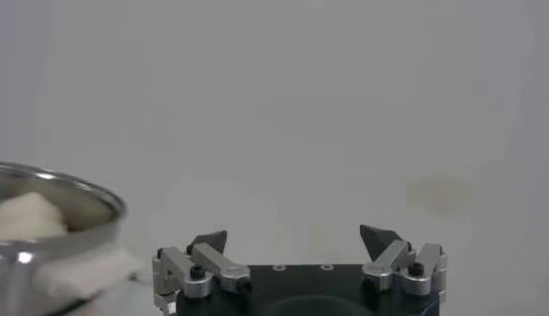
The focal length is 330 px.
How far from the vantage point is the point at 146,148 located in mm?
681

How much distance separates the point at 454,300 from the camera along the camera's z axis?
55.7 centimetres

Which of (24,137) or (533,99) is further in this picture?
(24,137)

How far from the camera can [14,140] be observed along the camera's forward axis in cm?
72.8

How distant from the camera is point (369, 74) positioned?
58.7cm

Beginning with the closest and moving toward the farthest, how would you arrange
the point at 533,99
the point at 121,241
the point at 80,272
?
the point at 80,272, the point at 533,99, the point at 121,241

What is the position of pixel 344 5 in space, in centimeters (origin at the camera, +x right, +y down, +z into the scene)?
(12.7, -27.7, 59.8)

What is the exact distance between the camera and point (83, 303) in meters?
0.30

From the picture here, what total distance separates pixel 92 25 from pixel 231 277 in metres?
0.76

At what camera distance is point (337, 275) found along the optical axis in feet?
0.53

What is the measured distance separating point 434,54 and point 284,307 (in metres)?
0.57

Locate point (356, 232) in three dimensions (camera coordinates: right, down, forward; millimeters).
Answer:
(145, 133, 584)

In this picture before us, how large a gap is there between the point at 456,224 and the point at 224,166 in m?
0.43

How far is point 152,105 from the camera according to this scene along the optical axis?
684 millimetres

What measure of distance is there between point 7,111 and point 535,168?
105.2 centimetres

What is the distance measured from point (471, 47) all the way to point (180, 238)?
0.63 m

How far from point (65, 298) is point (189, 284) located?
21.0 cm

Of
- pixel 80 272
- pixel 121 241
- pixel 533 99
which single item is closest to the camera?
pixel 80 272

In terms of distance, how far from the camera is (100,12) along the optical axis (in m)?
0.71

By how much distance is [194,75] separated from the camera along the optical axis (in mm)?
670

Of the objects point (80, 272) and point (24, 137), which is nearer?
point (80, 272)

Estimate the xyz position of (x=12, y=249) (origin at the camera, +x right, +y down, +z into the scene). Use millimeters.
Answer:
(-189, 66, 240)
